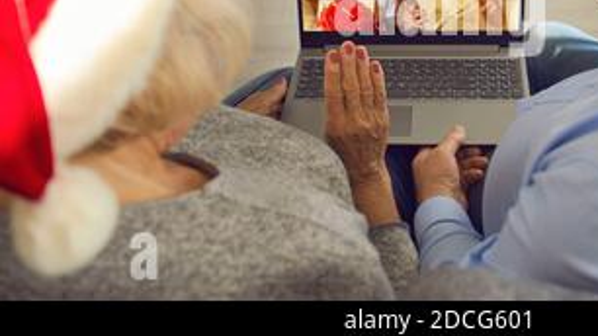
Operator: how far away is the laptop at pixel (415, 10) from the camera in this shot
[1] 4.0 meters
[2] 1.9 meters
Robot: [2]
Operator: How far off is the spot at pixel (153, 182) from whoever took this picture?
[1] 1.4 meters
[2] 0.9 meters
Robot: [1]
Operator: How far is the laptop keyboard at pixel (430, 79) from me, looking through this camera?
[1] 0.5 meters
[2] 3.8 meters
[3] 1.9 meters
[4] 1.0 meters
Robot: [3]
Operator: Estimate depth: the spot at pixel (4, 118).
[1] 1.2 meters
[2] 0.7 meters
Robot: [1]
